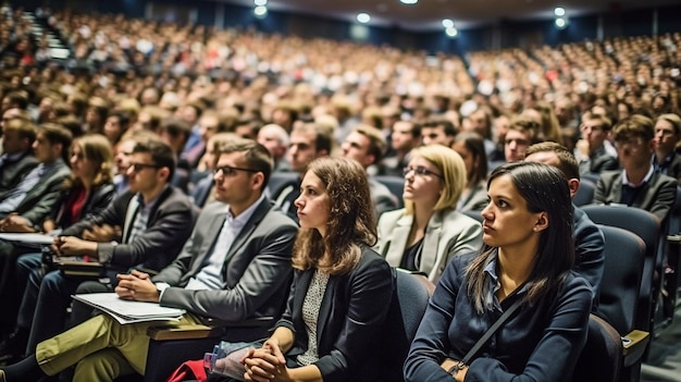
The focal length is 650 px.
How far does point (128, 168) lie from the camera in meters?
3.31

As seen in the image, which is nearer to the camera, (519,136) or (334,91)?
(519,136)

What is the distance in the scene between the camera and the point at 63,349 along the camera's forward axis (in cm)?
227

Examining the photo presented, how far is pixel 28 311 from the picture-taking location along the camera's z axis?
3.11 meters

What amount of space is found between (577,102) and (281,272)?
237 cm

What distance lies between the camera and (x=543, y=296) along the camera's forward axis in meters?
1.61

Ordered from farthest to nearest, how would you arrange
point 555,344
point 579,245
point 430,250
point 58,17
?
point 58,17
point 430,250
point 579,245
point 555,344

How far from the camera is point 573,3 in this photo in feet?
11.1

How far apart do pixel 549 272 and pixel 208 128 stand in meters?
4.25

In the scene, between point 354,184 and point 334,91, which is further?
point 334,91

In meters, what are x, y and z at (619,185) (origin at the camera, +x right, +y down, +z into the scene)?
(1.43, -0.03, 3.31)

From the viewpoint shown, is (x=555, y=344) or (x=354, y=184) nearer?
(x=555, y=344)

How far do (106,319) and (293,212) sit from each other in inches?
57.9

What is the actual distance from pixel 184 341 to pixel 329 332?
0.51m

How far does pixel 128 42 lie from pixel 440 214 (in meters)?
10.2

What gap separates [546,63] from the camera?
4336 mm

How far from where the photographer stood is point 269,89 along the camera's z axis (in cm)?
1010

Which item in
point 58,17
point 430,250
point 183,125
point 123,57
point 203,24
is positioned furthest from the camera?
point 203,24

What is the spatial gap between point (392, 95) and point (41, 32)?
434 centimetres

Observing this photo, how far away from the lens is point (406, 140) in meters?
4.97

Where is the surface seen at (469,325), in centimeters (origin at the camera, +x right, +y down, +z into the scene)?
(34, 36, 170)

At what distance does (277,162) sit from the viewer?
4.75 m

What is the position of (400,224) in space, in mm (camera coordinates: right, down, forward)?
(264, 147, 2828)
